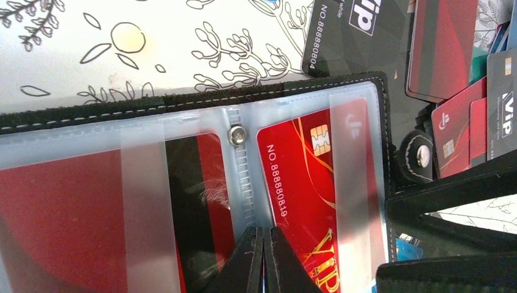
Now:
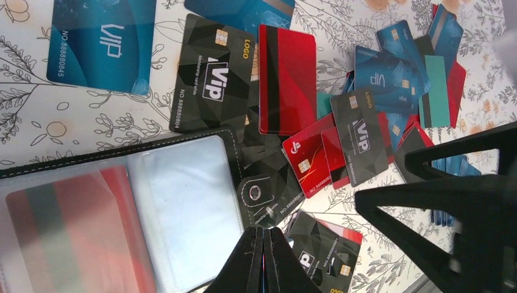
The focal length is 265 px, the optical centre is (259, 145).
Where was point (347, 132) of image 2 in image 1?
[495, 108]
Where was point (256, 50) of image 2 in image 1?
out of view
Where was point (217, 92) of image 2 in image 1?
[368, 20]
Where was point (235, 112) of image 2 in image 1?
[384, 57]
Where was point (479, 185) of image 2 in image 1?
moved
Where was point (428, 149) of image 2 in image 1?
out of view
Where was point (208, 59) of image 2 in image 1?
out of view
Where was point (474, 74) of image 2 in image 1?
out of view
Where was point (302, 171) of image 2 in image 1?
[446, 155]
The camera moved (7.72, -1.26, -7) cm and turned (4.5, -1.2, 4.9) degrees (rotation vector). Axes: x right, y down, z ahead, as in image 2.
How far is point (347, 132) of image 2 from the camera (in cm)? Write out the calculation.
Same point in image 1: (495, 108)
Lens distortion: small
With the camera's turn undone = (495, 108) rotated by (-4.5, 1.2, -4.9) degrees = (499, 108)
Shift in x = 499 - 347 = 152 px
Pixels from centre = 499 - 259 = 240 px
Depth = (focal length × move right - pixels from centre × move ahead) / shift = (265 × 7.72 - 240 × (-7)) / 152 = (2045.8 - (-1680)) / 152 = 3725.8 / 152 = 24.5 cm
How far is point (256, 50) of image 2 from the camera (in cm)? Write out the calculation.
Same point in image 1: out of view, so can't triangulate
Estimated depth ≈ 20.9 cm
